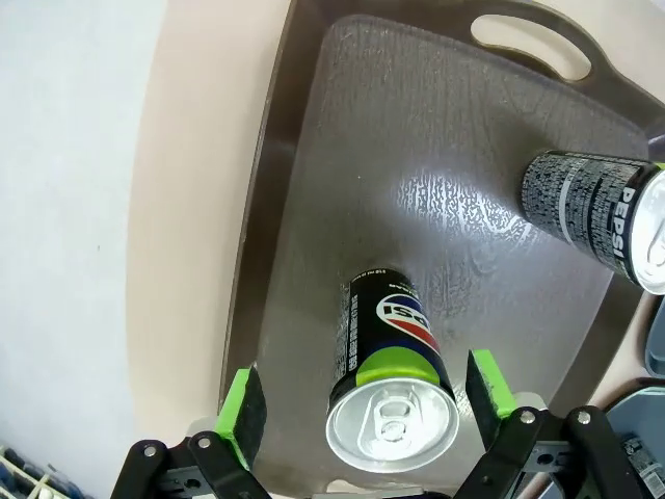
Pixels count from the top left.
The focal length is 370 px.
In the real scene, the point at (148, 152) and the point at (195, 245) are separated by 7.1 cm, point to point.
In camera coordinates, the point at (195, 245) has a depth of 23.9 cm.
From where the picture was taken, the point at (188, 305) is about 25.6 cm away.
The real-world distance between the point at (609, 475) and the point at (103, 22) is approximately 33.7 cm.
